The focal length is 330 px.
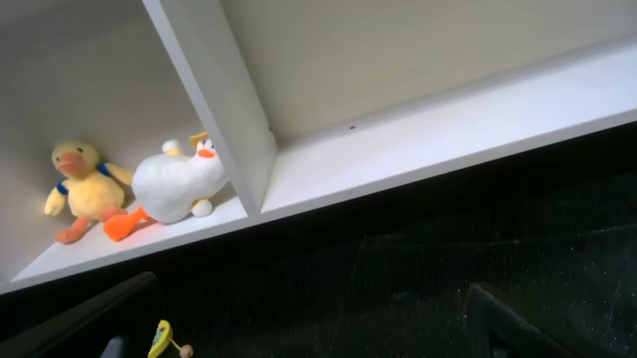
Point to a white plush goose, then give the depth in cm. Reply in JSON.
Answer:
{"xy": [175, 189], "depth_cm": 32.3}

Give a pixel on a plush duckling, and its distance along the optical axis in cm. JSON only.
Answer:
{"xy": [86, 184], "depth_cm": 41.3}

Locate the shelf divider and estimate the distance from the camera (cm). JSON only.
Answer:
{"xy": [215, 99], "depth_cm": 28.0}

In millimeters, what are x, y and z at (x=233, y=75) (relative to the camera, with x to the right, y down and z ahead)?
(-91, -114, 345)

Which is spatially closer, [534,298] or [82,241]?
[534,298]

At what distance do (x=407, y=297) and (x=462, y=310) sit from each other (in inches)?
1.68

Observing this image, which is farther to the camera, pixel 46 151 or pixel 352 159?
pixel 46 151

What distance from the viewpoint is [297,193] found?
1.053 ft

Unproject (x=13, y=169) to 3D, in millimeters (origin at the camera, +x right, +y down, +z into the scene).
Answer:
(-367, -16, 388)

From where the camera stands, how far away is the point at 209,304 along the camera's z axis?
341mm

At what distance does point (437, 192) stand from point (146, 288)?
1.103 feet

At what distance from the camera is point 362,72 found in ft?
1.361

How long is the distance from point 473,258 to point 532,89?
0.655ft

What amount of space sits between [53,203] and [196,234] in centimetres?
24.0

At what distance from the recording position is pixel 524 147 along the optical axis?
0.271 meters

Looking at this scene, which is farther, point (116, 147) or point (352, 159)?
point (116, 147)

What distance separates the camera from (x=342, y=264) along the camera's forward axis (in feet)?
1.070

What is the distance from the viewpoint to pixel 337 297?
29.4 cm

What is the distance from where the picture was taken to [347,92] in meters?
0.428

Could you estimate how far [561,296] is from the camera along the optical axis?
23.1 cm
